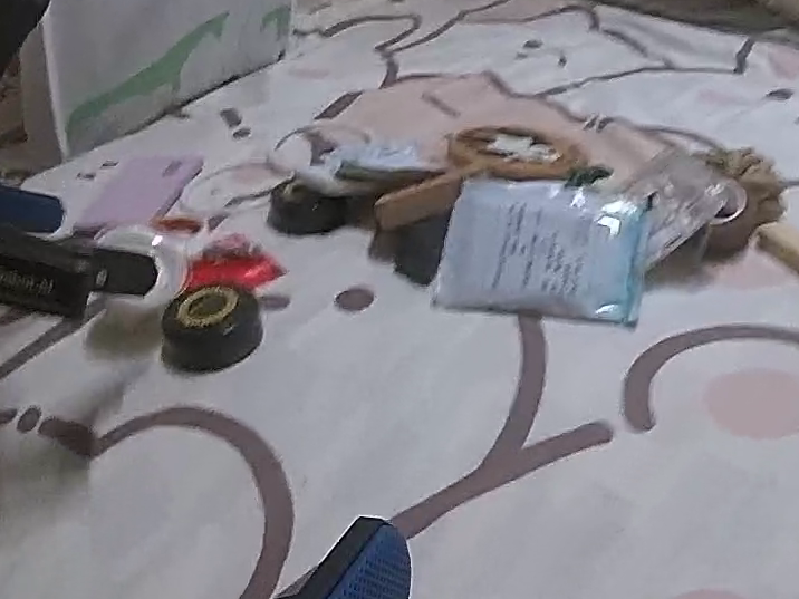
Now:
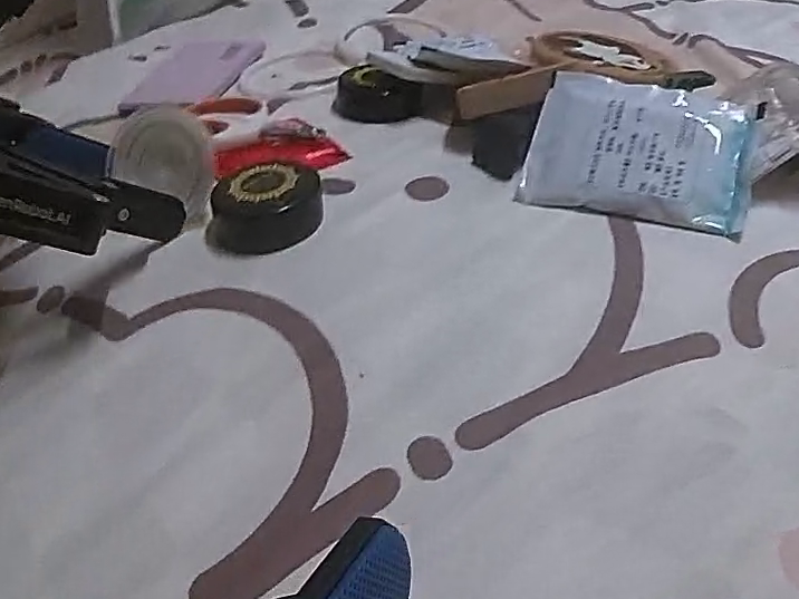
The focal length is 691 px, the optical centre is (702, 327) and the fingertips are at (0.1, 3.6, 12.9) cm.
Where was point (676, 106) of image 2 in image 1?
[573, 205]
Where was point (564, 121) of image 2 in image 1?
[471, 228]
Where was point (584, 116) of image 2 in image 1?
[488, 223]
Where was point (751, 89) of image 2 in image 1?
[645, 178]
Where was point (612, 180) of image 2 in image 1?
[516, 281]
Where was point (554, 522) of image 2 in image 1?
out of view
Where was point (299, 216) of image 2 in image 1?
[241, 335]
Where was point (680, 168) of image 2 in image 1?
[577, 265]
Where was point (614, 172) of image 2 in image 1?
[518, 273]
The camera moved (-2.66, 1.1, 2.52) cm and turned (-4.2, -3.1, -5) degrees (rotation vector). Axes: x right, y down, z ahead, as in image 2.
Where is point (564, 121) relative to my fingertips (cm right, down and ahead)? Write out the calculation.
Match in image 1: (471, 228)
Lens distortion: too large to triangulate
Depth ≈ 28.7 cm
Right of the camera ≈ -6.0 cm
Down from the camera ≈ -9.0 cm
From the fingertips = (right, down, depth) - fingertips = (-6.0, -9.0, 28.7) - (0.1, 3.6, 12.9) = (-6.1, -12.6, 15.8) cm
Would closing now pinch that exact spot? no
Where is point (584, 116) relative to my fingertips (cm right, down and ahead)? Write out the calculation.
Match in image 1: (488, 223)
Lens distortion: too large to triangulate
Depth ≈ 28.7 cm
Right of the camera ≈ -5.1 cm
Down from the camera ≈ -9.2 cm
From the fingertips = (right, down, depth) - fingertips = (-5.1, -9.2, 28.7) - (0.1, 3.6, 12.9) = (-5.2, -12.8, 15.8) cm
Would closing now pinch that exact spot? no
